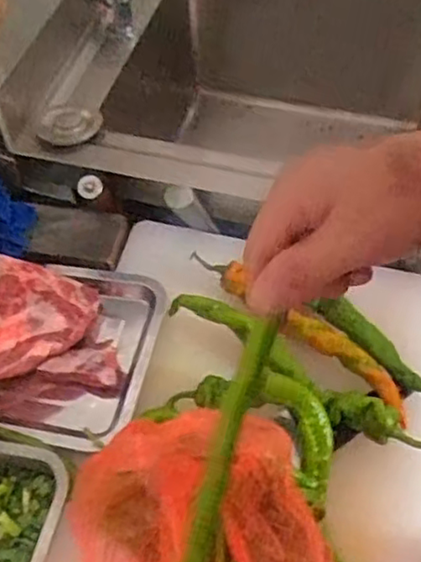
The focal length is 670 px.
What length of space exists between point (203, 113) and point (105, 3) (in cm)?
40.1

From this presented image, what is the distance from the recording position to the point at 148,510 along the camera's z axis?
23.80 inches

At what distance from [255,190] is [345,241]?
0.498 meters

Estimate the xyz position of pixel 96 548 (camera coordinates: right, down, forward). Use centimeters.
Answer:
(-9.7, 22.7, 56.3)

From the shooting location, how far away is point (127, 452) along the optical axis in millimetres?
547

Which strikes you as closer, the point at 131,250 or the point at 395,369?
the point at 395,369

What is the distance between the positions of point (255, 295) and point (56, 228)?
53.9 centimetres

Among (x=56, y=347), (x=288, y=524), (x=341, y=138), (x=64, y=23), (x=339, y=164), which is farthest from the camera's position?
(x=341, y=138)

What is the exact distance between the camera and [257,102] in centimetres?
131.9

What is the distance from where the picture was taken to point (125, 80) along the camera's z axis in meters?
1.341

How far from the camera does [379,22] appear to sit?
1.209 meters

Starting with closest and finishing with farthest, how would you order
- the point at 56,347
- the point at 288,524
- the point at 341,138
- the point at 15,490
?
the point at 288,524 → the point at 15,490 → the point at 56,347 → the point at 341,138

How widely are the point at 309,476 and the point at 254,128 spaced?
2.962 ft

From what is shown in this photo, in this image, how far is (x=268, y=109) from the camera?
52.66 inches

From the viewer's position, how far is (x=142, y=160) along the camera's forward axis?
2.783 feet

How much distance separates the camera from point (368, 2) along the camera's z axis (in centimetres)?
116.6

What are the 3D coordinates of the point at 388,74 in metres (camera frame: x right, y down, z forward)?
(0.358, -0.414, 1.351)

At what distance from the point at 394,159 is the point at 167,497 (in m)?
0.365

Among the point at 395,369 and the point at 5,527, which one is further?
the point at 395,369

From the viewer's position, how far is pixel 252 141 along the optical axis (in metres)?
1.405

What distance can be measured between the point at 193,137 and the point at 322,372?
83.1cm

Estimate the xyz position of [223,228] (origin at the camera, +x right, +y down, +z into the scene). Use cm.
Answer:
(1.6, -6.6, 84.6)

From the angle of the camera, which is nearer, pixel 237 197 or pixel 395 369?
pixel 395 369
